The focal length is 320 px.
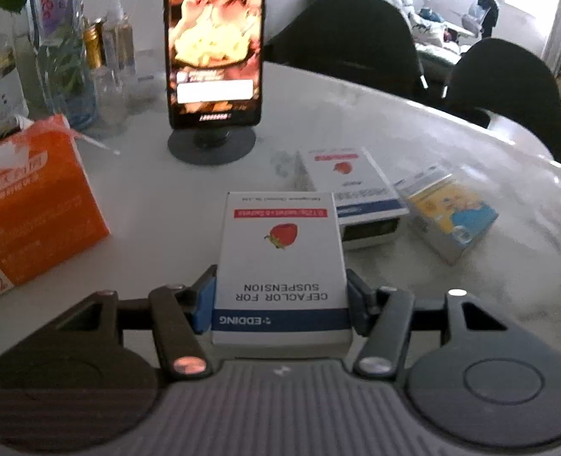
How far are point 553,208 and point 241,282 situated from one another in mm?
343

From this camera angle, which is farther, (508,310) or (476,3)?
(476,3)

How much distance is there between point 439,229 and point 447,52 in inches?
96.21

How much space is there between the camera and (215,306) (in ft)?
0.380

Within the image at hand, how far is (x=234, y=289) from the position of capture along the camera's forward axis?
119 millimetres

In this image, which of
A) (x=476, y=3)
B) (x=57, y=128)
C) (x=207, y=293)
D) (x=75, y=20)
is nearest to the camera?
(x=207, y=293)

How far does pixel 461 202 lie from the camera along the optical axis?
213 millimetres

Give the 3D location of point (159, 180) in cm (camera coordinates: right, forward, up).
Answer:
(-9.7, 24.1, 3.7)

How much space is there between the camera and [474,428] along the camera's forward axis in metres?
0.041

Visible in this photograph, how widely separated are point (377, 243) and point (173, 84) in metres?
0.180

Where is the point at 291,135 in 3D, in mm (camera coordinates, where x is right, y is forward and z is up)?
(11, 297, 89)

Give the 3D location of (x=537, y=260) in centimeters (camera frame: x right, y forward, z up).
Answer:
(22.1, 20.6, -3.4)

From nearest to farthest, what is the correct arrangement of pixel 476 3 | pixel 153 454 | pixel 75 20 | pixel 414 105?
pixel 153 454, pixel 75 20, pixel 414 105, pixel 476 3

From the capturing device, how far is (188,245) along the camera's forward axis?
0.658ft

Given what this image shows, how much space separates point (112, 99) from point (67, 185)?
8.71 inches

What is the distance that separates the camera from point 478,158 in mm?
301

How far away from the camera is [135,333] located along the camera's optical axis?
155 millimetres

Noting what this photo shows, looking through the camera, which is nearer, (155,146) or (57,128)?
(57,128)

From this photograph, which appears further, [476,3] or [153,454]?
[476,3]

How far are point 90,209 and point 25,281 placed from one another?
0.239ft

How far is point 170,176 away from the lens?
0.245 metres

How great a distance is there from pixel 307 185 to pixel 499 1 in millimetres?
4771

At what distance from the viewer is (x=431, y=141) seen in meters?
0.314
